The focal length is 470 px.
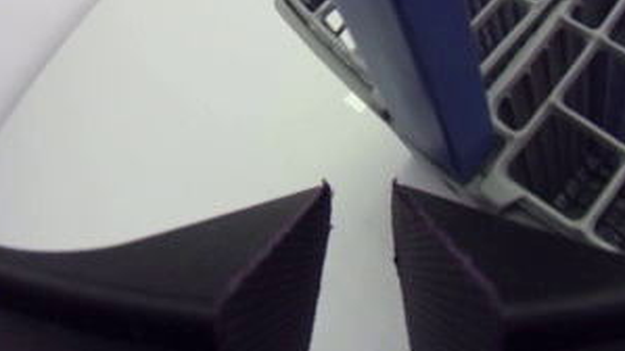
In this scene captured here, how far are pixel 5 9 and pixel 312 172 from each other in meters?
0.420

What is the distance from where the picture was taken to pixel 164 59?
36.1cm

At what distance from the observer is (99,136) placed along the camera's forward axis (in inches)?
14.42

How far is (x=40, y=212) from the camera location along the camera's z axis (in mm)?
373

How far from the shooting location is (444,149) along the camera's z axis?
0.297 feet

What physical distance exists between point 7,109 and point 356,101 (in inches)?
18.34

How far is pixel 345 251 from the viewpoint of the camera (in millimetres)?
226

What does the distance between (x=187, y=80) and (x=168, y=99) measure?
0.020 meters

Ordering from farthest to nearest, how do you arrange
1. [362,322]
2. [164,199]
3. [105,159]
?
[105,159] > [164,199] > [362,322]

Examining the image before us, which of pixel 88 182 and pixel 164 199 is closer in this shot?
pixel 164 199

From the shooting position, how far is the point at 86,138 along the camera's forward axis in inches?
14.75

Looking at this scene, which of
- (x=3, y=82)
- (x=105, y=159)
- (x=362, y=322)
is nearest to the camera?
(x=362, y=322)

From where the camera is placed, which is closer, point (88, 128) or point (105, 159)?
point (105, 159)

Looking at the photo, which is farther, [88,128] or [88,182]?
[88,128]

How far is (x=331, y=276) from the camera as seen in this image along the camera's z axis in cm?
22.5

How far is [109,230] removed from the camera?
0.316 m

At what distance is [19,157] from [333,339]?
39.0 centimetres

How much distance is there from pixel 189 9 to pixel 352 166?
0.224 m

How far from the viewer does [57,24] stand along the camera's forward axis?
1.557 feet

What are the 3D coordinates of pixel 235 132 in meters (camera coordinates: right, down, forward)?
(-0.048, -0.026, 0.291)

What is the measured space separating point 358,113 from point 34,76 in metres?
0.441

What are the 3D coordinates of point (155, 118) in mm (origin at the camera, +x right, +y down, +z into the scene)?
(-117, -39, 337)

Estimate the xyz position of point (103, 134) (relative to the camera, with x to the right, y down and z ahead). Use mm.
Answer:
(-172, -26, 364)
